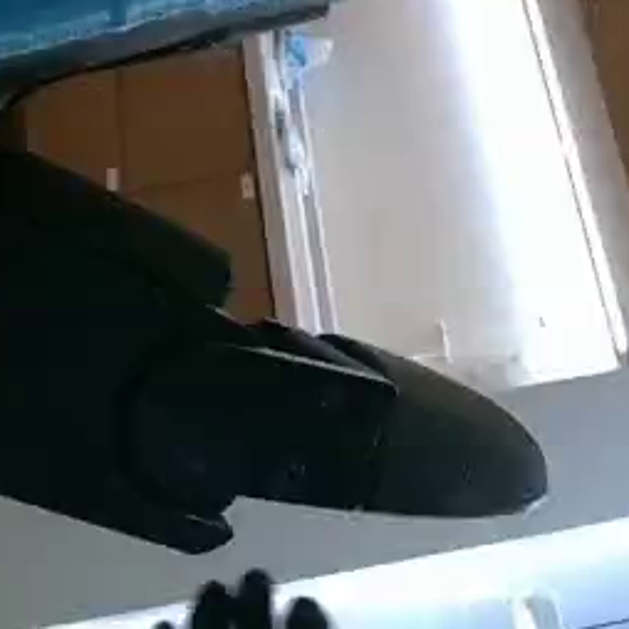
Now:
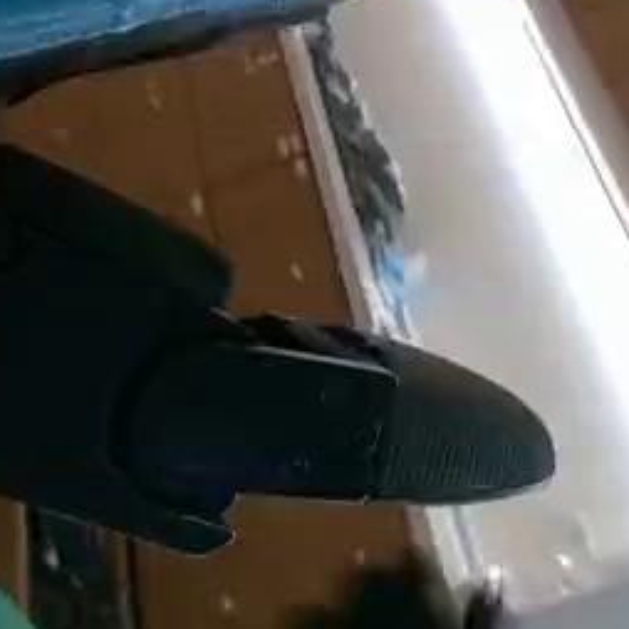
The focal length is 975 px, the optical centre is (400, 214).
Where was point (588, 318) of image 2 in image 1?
[483, 130]
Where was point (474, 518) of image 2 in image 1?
[339, 307]
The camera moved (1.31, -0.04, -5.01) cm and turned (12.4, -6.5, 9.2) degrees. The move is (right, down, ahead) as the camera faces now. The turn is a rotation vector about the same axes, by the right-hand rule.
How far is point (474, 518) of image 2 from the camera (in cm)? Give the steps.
In image 1: (339, 307)
Lens distortion: small
With the camera's turn undone = (339, 307) rotated by (-12.4, 6.5, -9.2) degrees = (483, 527)
Shift in x = 483 - 474 = 9 px, too small to triangulate
Depth ~ 195.5 cm
